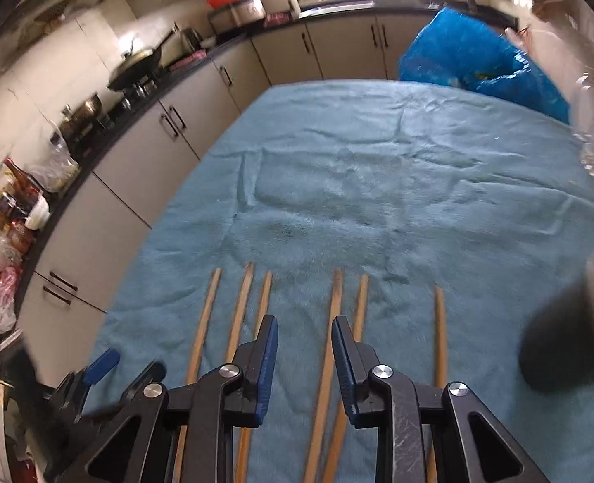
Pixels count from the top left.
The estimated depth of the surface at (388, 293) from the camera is 182 millimeters.
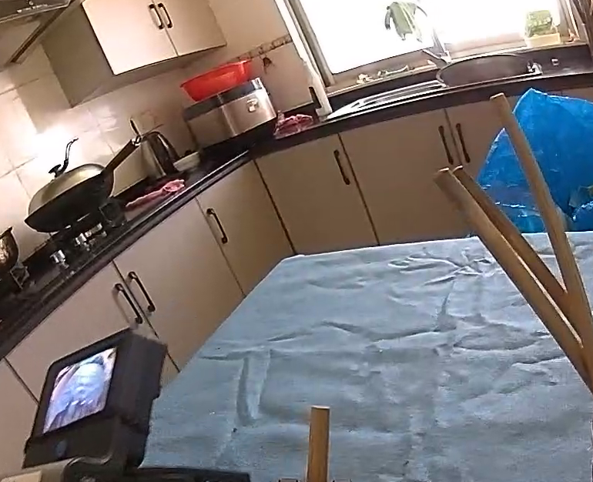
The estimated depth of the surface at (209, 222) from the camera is 1528 millimeters.
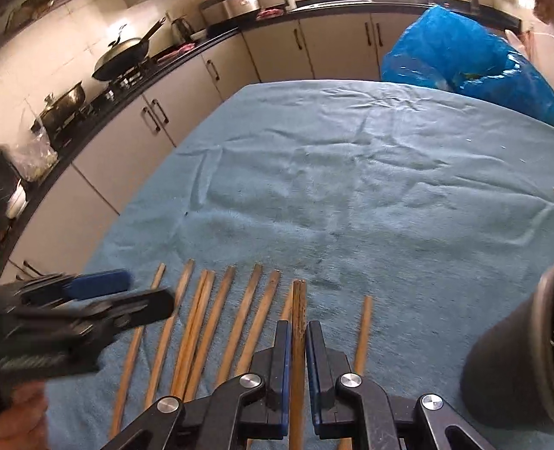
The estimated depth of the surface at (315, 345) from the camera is 95 millimeters.
